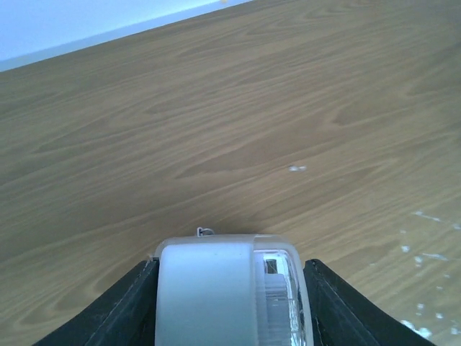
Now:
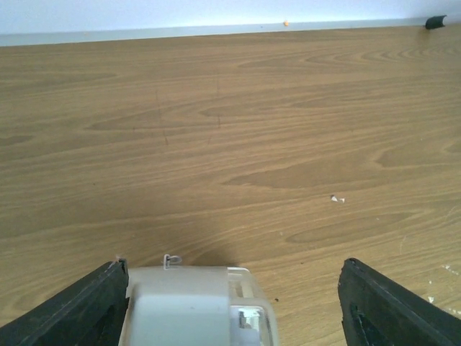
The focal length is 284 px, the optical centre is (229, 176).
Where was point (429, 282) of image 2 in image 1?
[401, 231]
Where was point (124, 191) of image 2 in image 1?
[81, 205]
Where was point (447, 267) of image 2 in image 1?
[419, 212]
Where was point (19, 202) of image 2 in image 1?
out of view
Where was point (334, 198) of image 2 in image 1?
[293, 168]
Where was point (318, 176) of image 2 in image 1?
[274, 150]
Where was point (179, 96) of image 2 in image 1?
[122, 99]
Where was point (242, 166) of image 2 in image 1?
[195, 156]
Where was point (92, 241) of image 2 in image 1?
[58, 260]
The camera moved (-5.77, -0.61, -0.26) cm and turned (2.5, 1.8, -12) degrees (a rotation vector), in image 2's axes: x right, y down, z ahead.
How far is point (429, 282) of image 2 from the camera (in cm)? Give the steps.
Match in image 1: (401, 231)
Lens distortion: small
With the camera's turn undone = (401, 231) rotated by (-2.5, -1.8, 12) degrees = (375, 276)
Disparity in x = 375 - 429 = -54 px
Pixels from centre = 375 - 229 = 146 px
Depth = (focal length * move right - pixels from centre * move ahead) / disparity = (284 * (-5.77) - 146 * (-0.26)) / (-54) = (-1638.68 - (-37.96)) / (-54) = -1600.72 / (-54) = 29.6 cm
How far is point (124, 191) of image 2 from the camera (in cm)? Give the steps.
Match in image 1: (81, 205)
Lens distortion: small
With the camera's turn undone = (81, 205) rotated by (-2.5, -1.8, 12) degrees = (65, 185)
Disparity in x = 65 - 124 = -59 px
Pixels from centre = 65 - 229 = -164 px
Depth = (focal length * move right - pixels from centre * move ahead) / disparity = (284 * (-5.77) - (-164) * (-0.26)) / (-59) = (-1638.68 - 42.64) / (-59) = -1681.32 / (-59) = 28.5 cm
